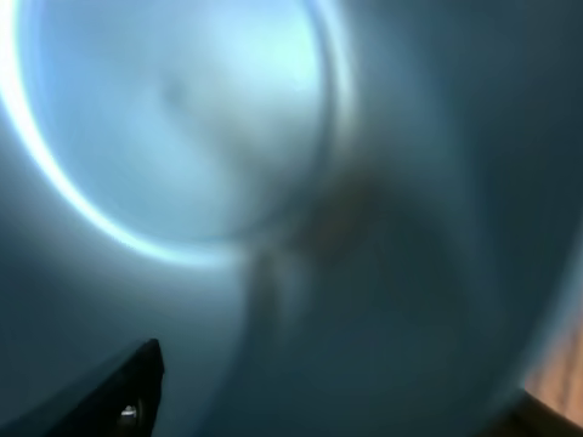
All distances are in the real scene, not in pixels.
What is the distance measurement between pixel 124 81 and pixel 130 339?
77mm

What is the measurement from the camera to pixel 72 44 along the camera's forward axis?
0.110 m

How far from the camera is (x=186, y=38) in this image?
10.3 centimetres

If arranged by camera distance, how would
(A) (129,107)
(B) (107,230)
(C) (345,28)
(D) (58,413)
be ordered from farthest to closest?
(B) (107,230), (A) (129,107), (C) (345,28), (D) (58,413)

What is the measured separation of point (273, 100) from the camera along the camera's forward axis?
10.1 cm

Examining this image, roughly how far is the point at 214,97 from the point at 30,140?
0.226 ft

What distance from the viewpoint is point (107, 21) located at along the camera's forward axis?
0.347 ft

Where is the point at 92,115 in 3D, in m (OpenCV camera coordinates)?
(-0.061, -0.031, 0.119)

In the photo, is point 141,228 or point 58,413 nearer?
point 58,413

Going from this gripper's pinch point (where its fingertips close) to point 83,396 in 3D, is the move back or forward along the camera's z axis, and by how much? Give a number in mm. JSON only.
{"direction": "back", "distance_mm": 30}

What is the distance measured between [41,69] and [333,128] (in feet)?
0.294

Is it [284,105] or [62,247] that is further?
[62,247]

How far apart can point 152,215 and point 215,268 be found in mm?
27

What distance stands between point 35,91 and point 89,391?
9.7 centimetres

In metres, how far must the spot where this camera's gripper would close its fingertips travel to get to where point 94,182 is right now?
0.087

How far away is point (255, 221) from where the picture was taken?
0.118 m

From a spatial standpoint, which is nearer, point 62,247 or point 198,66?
point 198,66

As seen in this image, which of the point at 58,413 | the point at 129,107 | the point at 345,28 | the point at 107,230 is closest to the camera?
the point at 58,413

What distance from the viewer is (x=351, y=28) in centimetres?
9.3

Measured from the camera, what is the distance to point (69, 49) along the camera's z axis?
111 mm

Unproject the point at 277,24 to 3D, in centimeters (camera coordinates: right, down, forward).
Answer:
(-0.3, -4.8, 9.7)

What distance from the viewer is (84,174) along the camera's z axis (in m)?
0.129

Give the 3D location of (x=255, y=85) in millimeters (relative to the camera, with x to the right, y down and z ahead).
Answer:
(-9, -34, 101)

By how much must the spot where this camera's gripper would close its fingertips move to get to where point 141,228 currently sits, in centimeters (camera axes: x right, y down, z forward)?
(-5.0, -3.1, 3.8)

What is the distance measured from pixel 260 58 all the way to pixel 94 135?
0.197ft

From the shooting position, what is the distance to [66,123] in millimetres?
122
